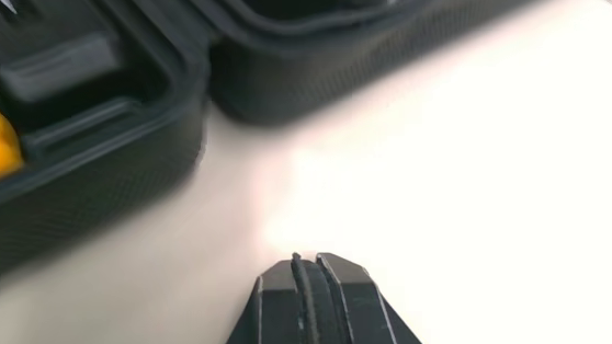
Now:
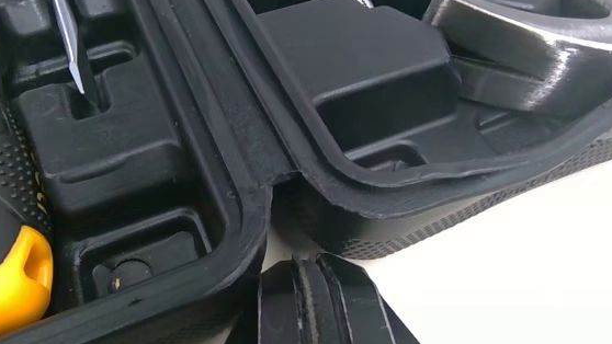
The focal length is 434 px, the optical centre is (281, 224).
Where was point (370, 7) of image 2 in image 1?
out of view
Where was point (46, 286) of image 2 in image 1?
moved
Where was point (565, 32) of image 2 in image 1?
out of view
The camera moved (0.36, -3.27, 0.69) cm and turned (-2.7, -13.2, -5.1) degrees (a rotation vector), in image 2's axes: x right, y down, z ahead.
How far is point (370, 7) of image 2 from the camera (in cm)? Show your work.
Same point in image 1: out of view, so can't triangulate
Depth by eye ≈ 11.6 cm
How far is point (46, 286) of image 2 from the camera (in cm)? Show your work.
Same point in image 1: it moved, so can't triangulate
Depth by eye ≈ 7.7 cm
